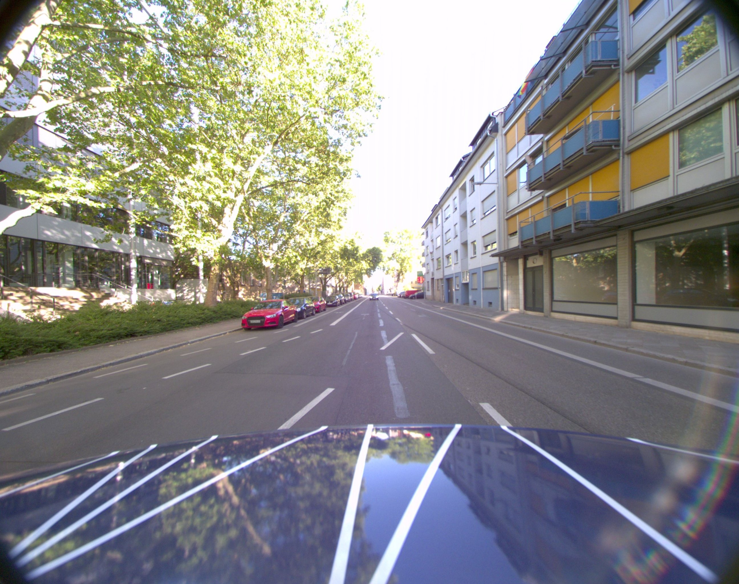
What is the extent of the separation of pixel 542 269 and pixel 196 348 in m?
16.1

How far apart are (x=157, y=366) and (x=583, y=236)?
14.9m

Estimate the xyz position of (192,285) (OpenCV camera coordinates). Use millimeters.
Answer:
(-25448, -1401, 36918)

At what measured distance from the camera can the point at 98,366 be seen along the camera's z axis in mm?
6623

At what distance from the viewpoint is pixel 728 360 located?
18.2 ft

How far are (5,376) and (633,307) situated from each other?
1736 cm

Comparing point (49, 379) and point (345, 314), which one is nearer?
point (49, 379)

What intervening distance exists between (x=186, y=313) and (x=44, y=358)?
6114mm

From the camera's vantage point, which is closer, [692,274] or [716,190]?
[716,190]

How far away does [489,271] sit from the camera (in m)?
19.8

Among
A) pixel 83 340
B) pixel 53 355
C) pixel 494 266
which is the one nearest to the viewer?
pixel 53 355

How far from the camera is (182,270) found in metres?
36.3

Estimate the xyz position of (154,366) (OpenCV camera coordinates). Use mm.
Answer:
(-5642, 1870, 6766)

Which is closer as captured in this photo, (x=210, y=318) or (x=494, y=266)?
(x=210, y=318)

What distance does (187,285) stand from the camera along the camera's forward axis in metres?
36.9

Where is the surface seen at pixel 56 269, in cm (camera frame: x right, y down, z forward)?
(-2262, -179, 1864)

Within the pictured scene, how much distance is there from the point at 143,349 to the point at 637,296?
16.6 meters

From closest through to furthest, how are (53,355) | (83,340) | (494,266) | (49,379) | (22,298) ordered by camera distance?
(49,379) → (53,355) → (83,340) → (22,298) → (494,266)

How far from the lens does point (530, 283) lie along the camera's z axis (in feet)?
48.2

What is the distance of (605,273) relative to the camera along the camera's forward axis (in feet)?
41.8

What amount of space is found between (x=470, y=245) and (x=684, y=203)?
1724cm

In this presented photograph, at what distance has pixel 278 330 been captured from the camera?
12.4 m

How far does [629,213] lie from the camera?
8802mm
